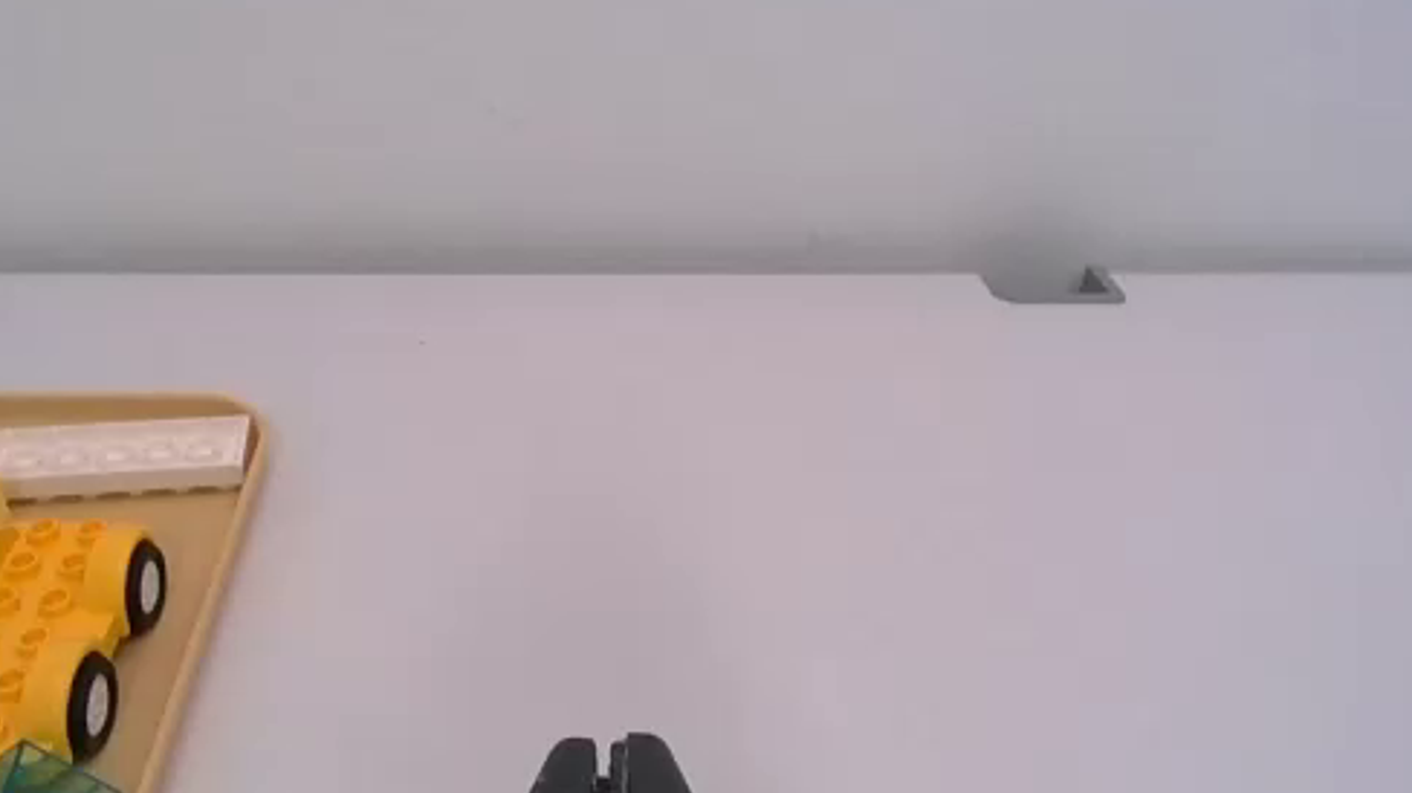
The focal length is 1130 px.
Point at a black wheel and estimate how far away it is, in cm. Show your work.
Pixel: (96, 684)
Endpoints: (92, 652), (92, 756)
Apparent size = 756 - 652 = 104 px
Actual size ≈ 2.8 cm
Depth = focal length * actual size / apparent size = 1130 * 2.8 / 104 = 30.4 cm
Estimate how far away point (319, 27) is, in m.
0.525
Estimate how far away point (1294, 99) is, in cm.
56.1
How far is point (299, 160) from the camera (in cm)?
55.8
